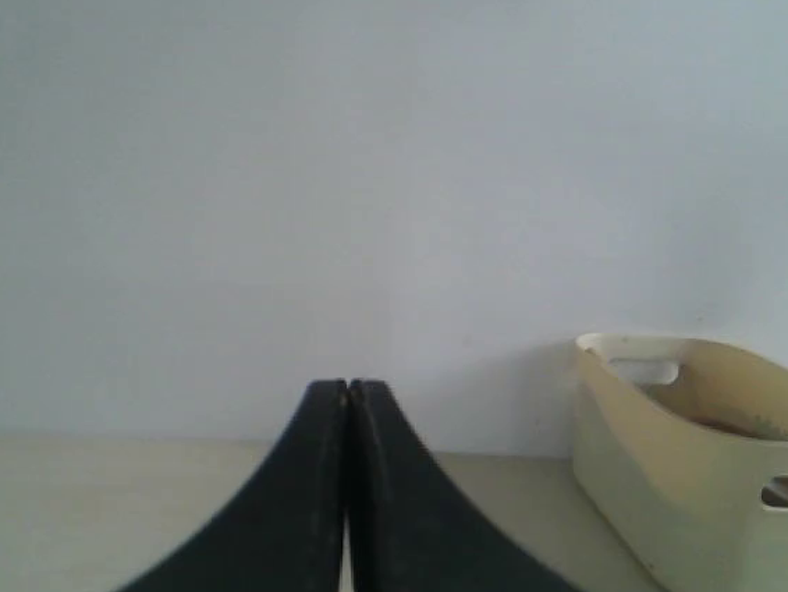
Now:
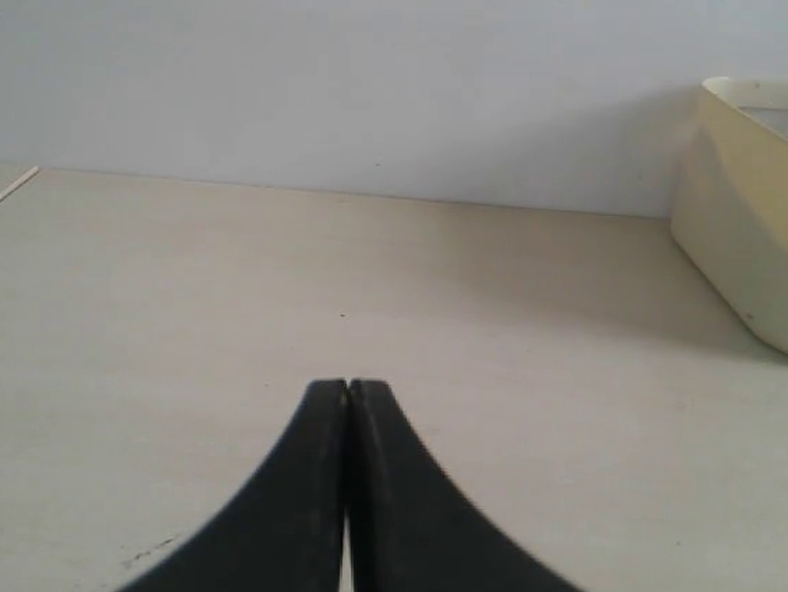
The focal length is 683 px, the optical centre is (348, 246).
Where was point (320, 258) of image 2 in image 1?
hidden
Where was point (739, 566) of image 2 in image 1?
out of view
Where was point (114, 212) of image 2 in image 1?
[24, 478]
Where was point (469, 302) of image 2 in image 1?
hidden
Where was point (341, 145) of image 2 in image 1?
[260, 397]
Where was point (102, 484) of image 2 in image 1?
out of view
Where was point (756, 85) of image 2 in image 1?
[624, 339]
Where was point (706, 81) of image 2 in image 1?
[580, 338]
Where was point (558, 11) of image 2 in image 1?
[449, 279]
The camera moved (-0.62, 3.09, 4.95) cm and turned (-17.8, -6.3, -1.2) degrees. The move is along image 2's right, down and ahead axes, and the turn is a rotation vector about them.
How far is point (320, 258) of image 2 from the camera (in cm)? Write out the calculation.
Match in image 1: hidden, so can't triangulate
Estimated depth ≈ 58.6 cm
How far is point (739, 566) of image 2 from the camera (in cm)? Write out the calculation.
Match in image 1: out of view, so can't triangulate
Estimated depth ≈ 33.5 cm
